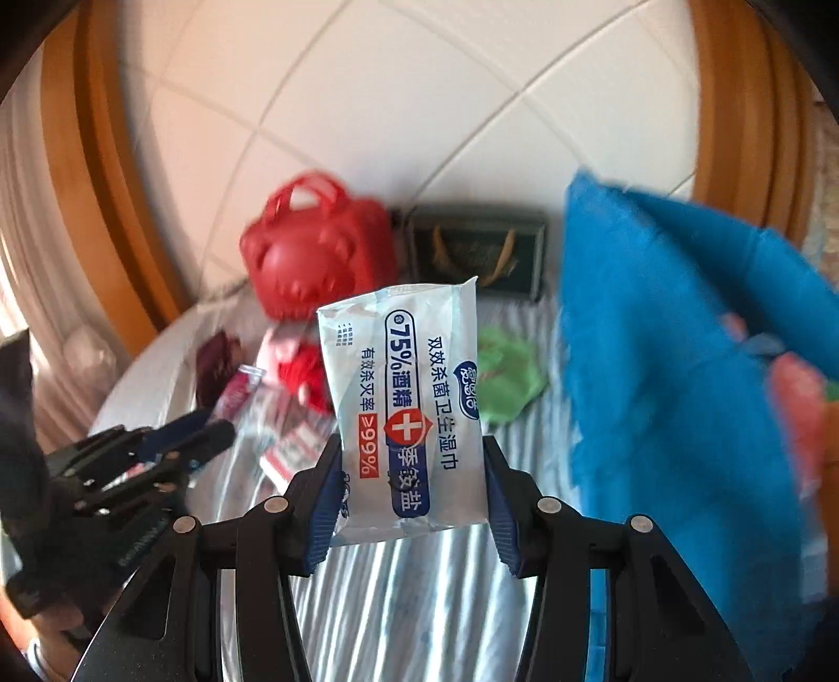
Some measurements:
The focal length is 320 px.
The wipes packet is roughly 1.9 inches across.
